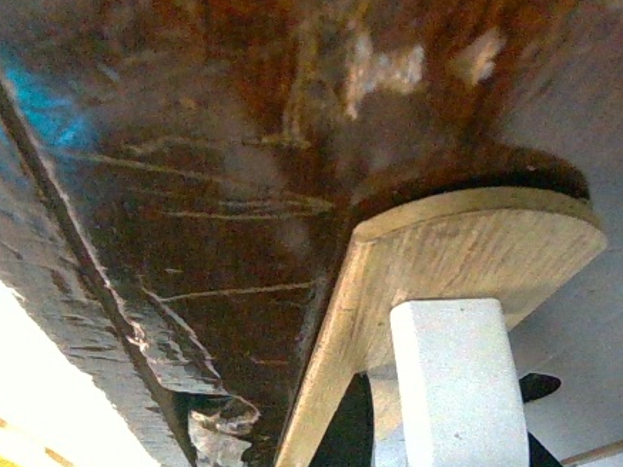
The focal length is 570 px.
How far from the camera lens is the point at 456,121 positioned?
1.93 inches

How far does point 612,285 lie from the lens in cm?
8.0

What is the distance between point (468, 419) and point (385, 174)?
31 millimetres

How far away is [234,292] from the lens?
7.4 cm

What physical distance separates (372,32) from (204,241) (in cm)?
3.2

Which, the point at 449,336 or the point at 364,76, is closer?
the point at 364,76

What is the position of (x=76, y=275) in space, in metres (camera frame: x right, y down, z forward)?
(-0.029, 0.005, 0.073)

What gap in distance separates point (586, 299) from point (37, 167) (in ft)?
0.25

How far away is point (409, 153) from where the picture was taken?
0.171ft

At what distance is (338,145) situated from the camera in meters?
0.05

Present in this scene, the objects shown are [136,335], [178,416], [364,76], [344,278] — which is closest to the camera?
[364,76]

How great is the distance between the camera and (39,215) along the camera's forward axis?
0.06 meters

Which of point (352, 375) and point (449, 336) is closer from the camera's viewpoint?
point (449, 336)

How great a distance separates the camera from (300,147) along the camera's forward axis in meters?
0.05

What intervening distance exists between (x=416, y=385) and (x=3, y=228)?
4.9cm

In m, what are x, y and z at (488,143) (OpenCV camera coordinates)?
(0.016, -0.008, 0.052)

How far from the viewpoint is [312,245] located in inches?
2.52

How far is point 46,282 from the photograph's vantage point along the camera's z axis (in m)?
0.07

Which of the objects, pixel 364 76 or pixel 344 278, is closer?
pixel 364 76

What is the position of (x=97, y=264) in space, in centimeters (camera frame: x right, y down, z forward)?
(-2.5, 0.4, 6.8)

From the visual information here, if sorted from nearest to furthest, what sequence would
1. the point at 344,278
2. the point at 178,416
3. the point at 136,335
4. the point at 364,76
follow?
1. the point at 364,76
2. the point at 344,278
3. the point at 136,335
4. the point at 178,416

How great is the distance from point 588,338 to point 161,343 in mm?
75

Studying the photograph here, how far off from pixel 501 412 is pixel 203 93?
1.91 inches
